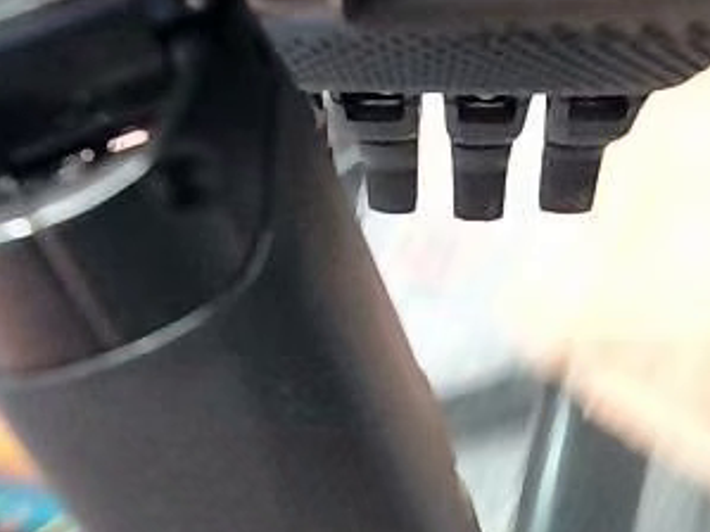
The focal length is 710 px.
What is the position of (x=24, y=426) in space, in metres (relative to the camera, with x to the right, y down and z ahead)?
(-0.030, 0.015, 0.070)

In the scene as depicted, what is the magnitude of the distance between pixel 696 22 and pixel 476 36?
0.76 inches

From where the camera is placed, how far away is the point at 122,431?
0.228 ft

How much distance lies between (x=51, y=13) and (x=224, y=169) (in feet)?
0.053

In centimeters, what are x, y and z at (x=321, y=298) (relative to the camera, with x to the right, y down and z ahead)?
(-0.3, 0.3, 7.1)

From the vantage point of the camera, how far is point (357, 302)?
76 millimetres

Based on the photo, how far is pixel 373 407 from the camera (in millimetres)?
80

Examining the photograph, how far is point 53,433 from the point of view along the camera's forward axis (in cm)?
7.0

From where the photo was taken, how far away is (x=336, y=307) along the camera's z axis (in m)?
0.073

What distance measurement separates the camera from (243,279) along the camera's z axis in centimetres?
6.4

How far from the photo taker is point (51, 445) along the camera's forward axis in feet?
0.234

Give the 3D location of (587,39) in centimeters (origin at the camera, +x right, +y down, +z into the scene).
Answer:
(2.1, -2.0, 6.3)

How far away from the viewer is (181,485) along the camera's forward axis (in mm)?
74

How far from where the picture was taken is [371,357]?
0.079 meters
